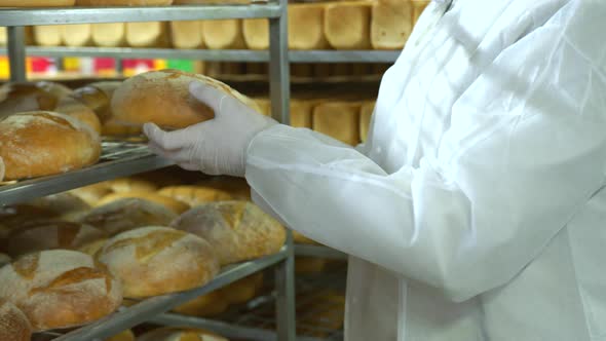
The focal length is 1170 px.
- Give me the depth of the round bread loaf seen at column 165, row 100. Use a full sentence.
- The camera sees the round bread loaf seen at column 165, row 100 at a depth of 1.87 m.
- With the vertical metal post seen at column 16, row 52 as zero, what's the depth of the spot at column 304, row 275? Use a full sentence.
- Along the optical axis, the spot at column 304, row 275 is offset behind the vertical metal post seen at column 16, row 52 by 0.45 m.
- Depth of the spot at column 545, row 165 from the viewer? Use a full sentence.
- The distance from the camera to the spot at column 545, row 165 comes out to 1.46 m.
- Could you work out the distance between the white latex glove seen at column 212, row 135 and the vertical metal post seen at column 16, row 52? Use a full sentence.
- The Euclidean distance from the white latex glove seen at column 212, row 135 to the vertical metal post seen at column 16, row 52 measures 0.91 m.
- How much distance separates the camera from the white latex glove? Use a full sentence.
- By my estimate, the white latex glove is 1.67 m from the camera.
- Quick check: how far is the round bread loaf seen at column 165, row 100 from the spot at column 545, row 165? Use a full sentence.
- Measured point to point, the round bread loaf seen at column 165, row 100 and the spot at column 545, row 165 are 0.67 m apart.
- Give the 3D distance separating the spot at column 304, row 275 and the spot at column 150, row 291. Use a full sentence.
- The actual distance between the spot at column 304, row 275 and the spot at column 150, row 291 is close to 1.01 m.
- Is the spot at column 220, row 135 more distant from the camera than 0.9 m?
- yes
